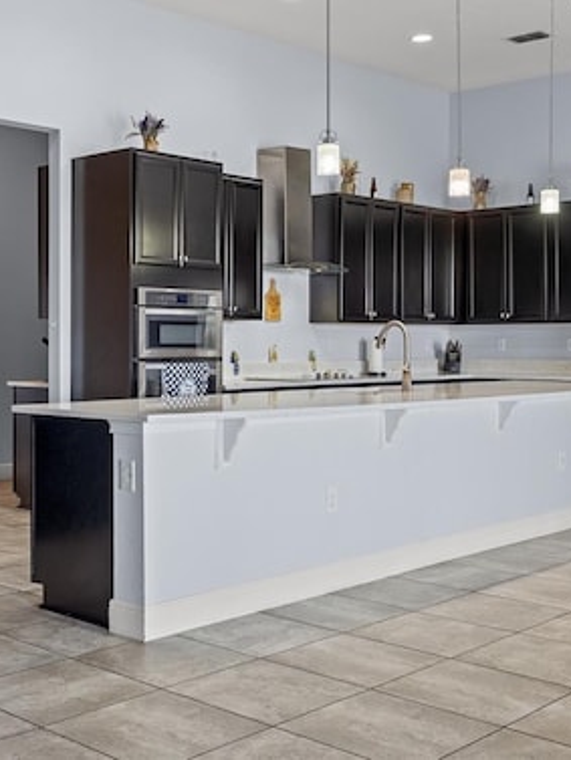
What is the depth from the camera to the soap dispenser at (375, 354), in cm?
912.5
